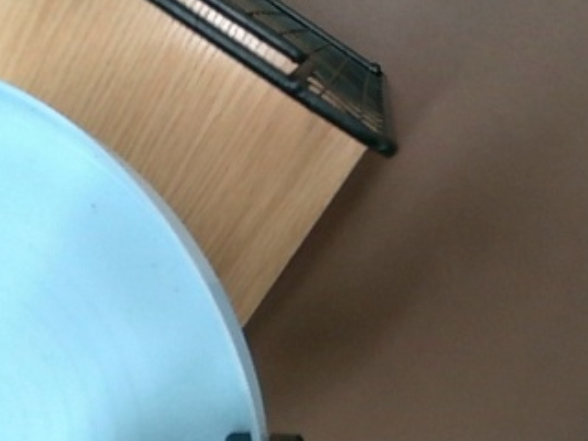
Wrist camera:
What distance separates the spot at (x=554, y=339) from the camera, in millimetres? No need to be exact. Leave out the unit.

435

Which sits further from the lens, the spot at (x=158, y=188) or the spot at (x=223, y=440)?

spot at (x=158, y=188)

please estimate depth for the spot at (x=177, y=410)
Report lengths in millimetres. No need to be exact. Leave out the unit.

174

